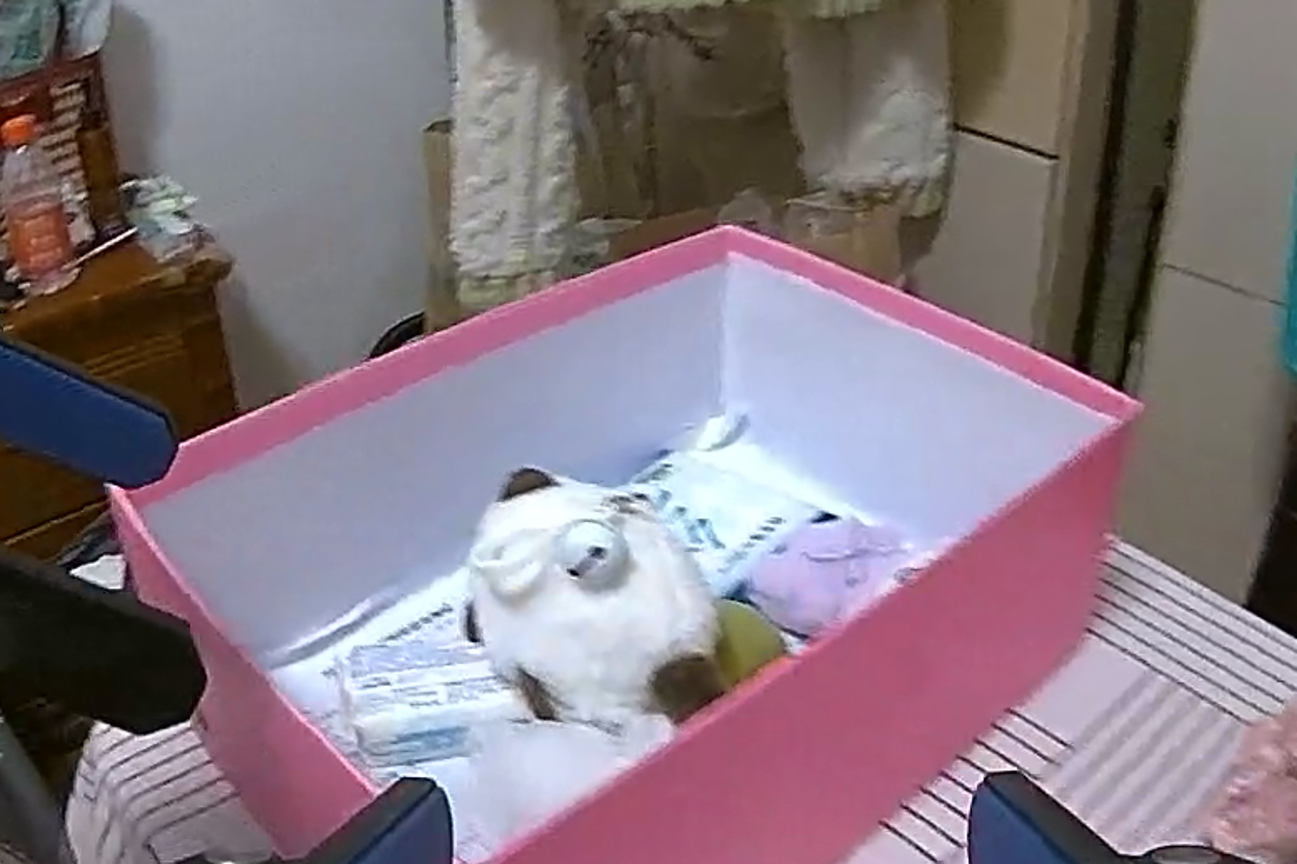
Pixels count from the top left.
Prompt: will need to grip the plush toy at (589, 604), how wide is it
A: 7.8 cm
B: 14.5 cm
Response: A

Prompt: Range to the plush toy at (589, 604)?
A: 36.6 cm
B: 51.8 cm
Response: A

